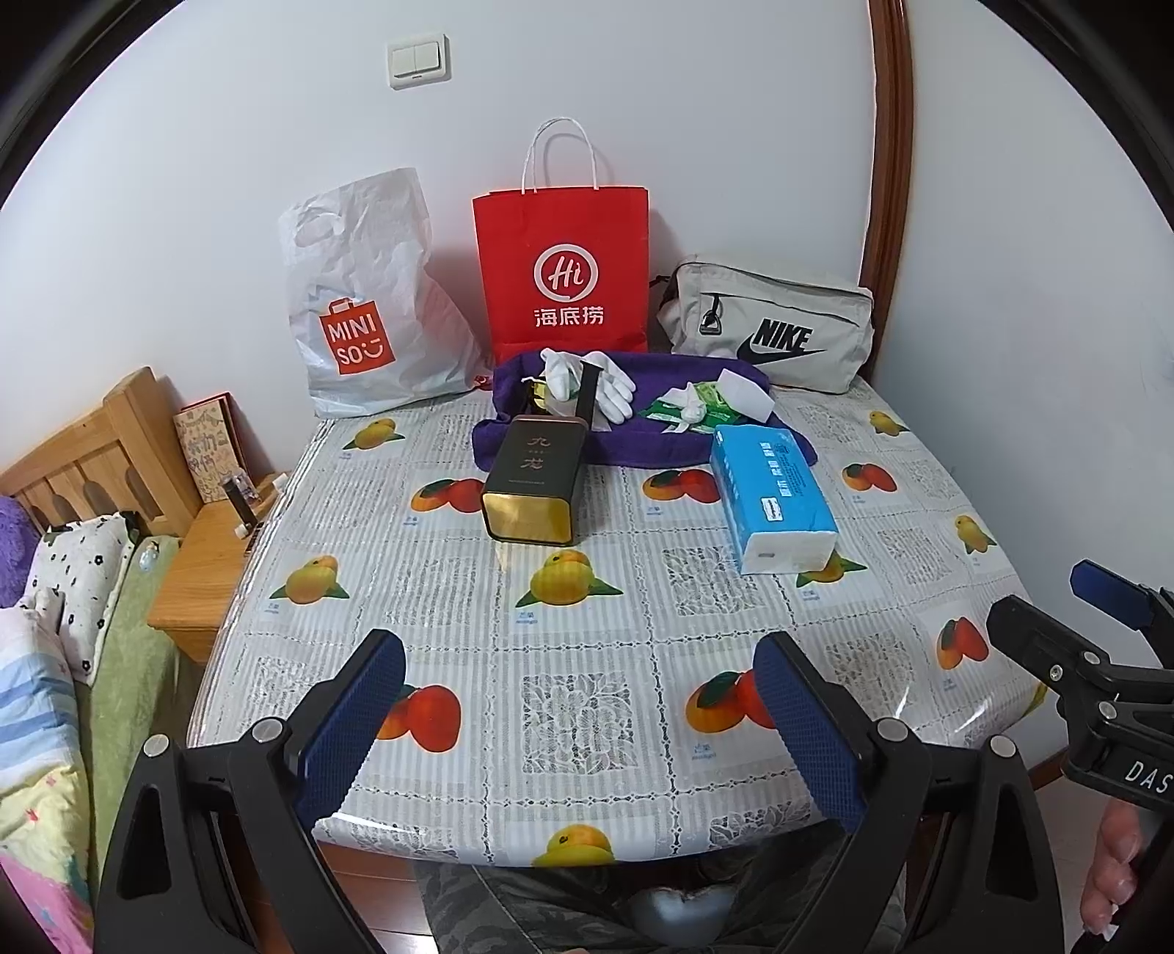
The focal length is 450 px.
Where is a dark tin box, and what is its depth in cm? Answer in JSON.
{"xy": [532, 481], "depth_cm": 38.2}
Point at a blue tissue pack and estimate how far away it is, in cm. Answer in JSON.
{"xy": [774, 496], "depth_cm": 36.8}
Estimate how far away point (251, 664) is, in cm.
30.9
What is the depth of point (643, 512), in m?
0.442
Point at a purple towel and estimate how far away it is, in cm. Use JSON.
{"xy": [631, 448], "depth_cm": 47.7}
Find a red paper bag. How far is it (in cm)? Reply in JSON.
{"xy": [561, 279], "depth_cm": 54.9}
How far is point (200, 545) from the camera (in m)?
0.649
